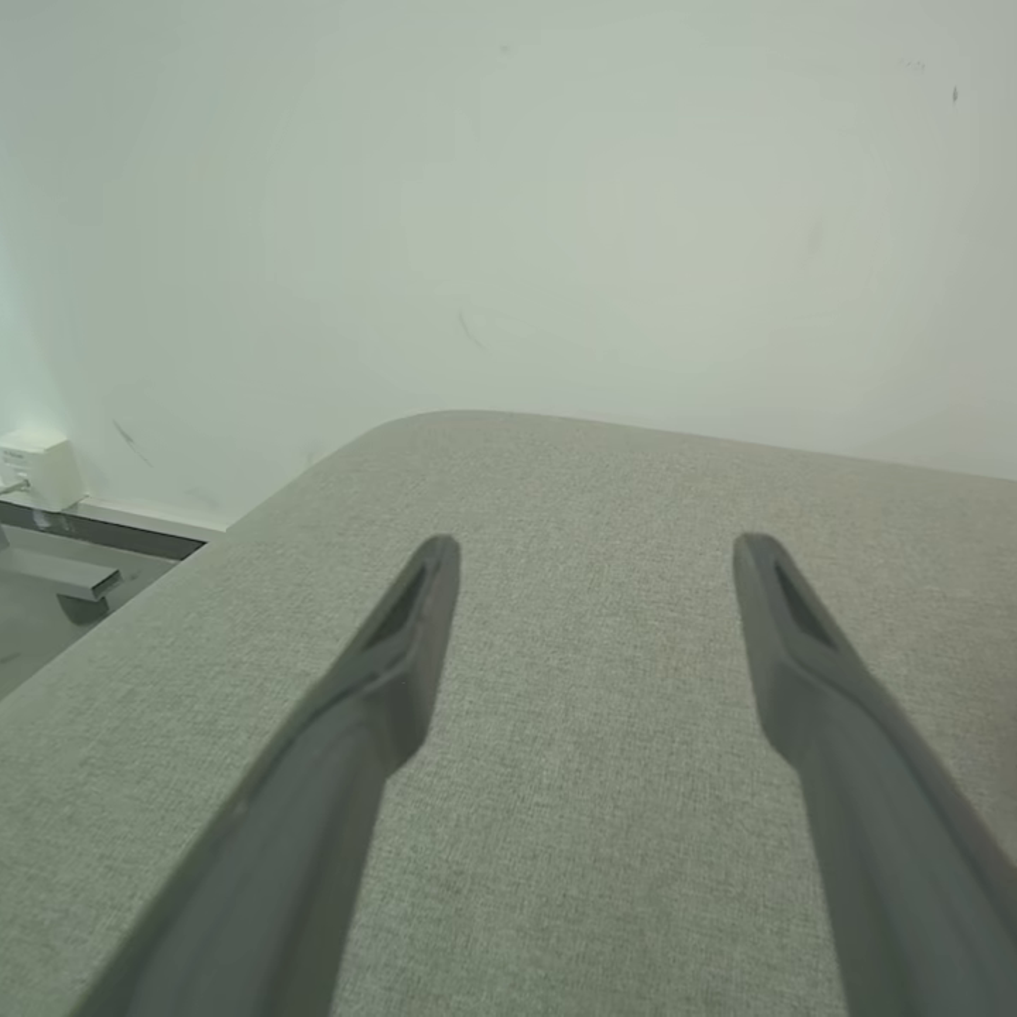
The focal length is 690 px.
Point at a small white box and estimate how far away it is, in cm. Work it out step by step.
Pixel: (31, 454)
Opposite edges: (23, 430), (53, 511)
Apparent span = √((53 − 23)² + (511 − 430)²) = 86 px
Real span ≈ 11.3 cm
Distance from the camera = focal length × real span ÷ apparent span = 690 × 11.3 ÷ 86 = 90.7 cm
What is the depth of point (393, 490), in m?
0.422
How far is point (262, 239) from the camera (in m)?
0.696
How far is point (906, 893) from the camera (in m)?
0.061
